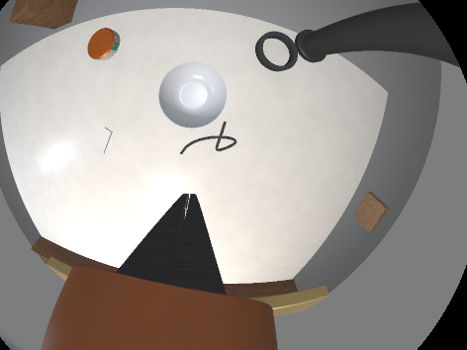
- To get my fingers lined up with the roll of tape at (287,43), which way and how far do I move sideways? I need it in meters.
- right by 0.184 m
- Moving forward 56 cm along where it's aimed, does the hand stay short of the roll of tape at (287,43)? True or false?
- false
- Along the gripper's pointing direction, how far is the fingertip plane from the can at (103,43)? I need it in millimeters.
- 267 mm
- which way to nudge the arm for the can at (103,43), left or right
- left
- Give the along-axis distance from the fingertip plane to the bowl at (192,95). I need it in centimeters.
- 29.6 cm
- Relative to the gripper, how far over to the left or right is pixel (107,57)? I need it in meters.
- left by 0.247 m
